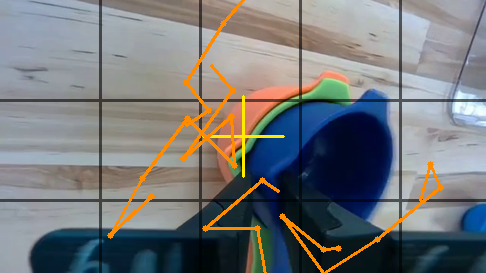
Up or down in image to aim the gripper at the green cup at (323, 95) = up
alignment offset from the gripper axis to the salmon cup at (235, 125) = 16 mm left / 13 mm up
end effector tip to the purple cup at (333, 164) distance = 70 mm
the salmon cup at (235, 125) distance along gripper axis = 43 mm
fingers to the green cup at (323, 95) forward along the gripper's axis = 26 mm
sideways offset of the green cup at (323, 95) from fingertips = 29 mm right
